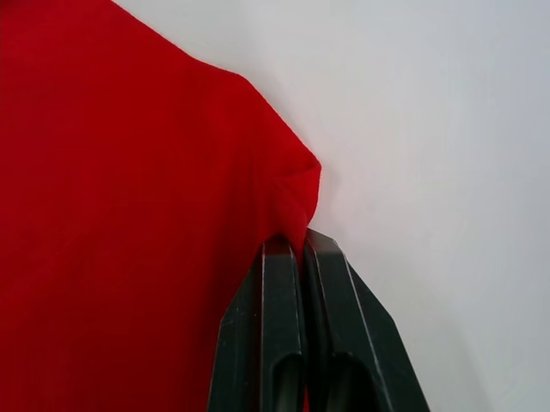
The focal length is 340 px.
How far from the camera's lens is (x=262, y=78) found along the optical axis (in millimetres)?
130

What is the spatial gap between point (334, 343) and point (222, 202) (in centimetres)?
6.0

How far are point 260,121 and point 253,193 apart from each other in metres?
0.025

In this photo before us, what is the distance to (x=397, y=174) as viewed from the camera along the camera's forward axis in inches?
4.52

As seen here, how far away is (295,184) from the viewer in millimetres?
95

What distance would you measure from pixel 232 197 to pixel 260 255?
0.113 ft

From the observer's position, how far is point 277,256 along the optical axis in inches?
2.86

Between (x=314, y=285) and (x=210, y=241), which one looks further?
(x=210, y=241)

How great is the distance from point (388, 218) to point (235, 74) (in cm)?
7.1

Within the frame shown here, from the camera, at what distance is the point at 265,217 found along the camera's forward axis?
9.3 centimetres

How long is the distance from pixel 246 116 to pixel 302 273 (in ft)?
0.189

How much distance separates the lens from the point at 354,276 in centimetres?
6.9

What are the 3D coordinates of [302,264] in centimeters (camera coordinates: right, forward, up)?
(0.6, 7.6, -1.4)

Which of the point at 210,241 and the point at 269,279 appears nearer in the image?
the point at 269,279

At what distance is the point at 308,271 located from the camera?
0.233 ft

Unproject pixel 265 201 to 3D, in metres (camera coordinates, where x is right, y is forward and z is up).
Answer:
(-0.002, 0.095, 0.001)

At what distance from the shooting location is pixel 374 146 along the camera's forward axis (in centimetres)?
11.8

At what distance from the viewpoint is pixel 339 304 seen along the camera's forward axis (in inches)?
2.47

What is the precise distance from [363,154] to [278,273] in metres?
0.066

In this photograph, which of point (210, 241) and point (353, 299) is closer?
point (353, 299)

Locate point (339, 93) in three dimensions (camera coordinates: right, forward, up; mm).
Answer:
(24, 125, 41)
